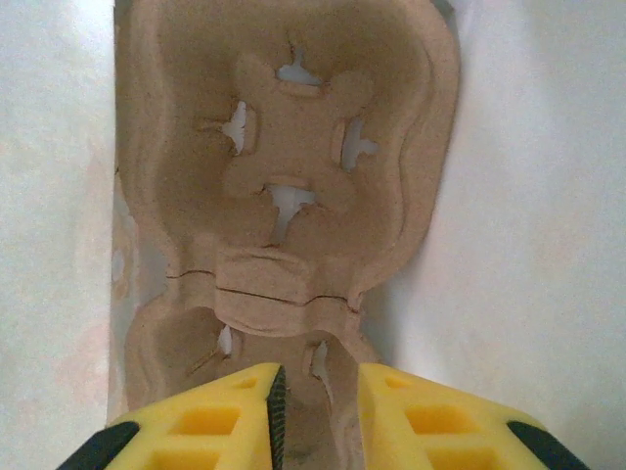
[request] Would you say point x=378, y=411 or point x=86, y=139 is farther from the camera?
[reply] Point x=86, y=139, I'd say.
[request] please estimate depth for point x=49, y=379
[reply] It's roughly 195 millimetres from the lens.
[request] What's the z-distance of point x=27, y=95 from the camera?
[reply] The depth is 152 millimetres.
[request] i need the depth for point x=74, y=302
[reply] 183 millimetres.
